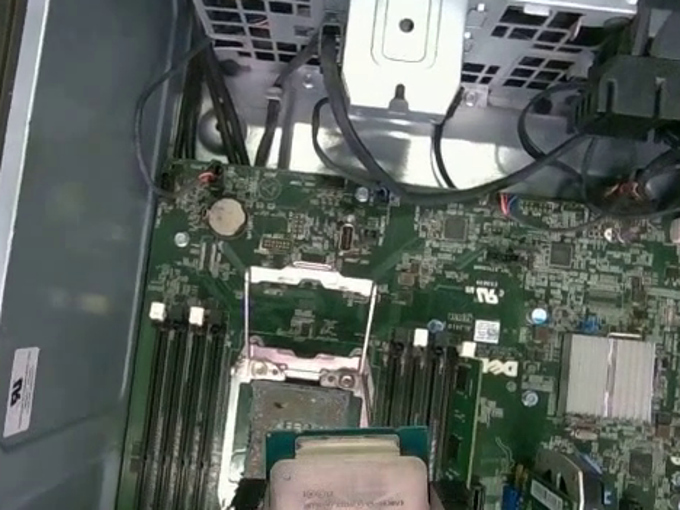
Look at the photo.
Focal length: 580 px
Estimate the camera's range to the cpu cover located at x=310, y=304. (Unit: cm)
Approximately 30.8 centimeters
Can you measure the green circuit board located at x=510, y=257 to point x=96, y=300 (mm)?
Approximately 206 millimeters
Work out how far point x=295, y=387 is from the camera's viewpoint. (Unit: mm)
Approximately 300 millimeters
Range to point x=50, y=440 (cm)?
Approximately 21.8 centimeters
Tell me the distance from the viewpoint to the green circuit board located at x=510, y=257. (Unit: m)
Approximately 0.307 meters
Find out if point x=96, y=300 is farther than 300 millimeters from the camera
No
